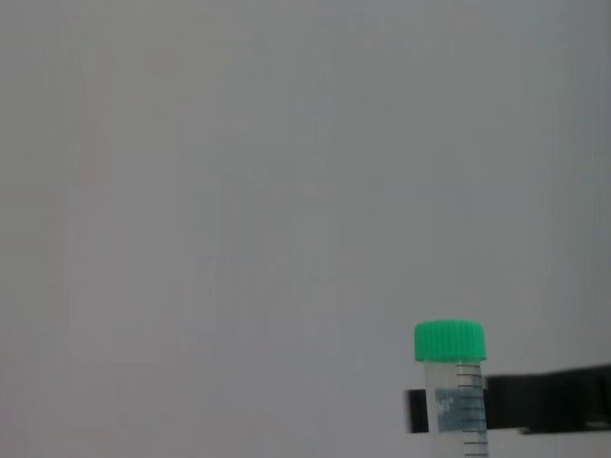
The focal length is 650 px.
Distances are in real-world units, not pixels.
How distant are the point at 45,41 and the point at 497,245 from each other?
398 millimetres

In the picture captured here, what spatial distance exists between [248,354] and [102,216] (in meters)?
0.134

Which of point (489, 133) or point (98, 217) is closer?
point (98, 217)

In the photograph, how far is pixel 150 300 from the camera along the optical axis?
1.364 ft

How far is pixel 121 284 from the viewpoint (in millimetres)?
407

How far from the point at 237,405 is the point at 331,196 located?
0.168 metres

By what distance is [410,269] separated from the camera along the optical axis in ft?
1.735

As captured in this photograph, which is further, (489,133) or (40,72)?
(489,133)

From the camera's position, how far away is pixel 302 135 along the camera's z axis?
487mm

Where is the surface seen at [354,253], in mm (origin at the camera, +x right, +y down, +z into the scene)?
(38, 19, 501)

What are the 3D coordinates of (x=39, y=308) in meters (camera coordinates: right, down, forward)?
(-0.151, 0.045, 0.375)

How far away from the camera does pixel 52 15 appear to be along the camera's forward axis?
1.287 ft

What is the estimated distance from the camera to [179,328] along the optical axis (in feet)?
1.389

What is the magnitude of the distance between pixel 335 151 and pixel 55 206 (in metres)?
0.210

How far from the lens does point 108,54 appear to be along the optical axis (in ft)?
1.358

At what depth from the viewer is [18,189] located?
37.3cm

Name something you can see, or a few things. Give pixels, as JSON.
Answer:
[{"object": "clear wall", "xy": [459, 408]}]
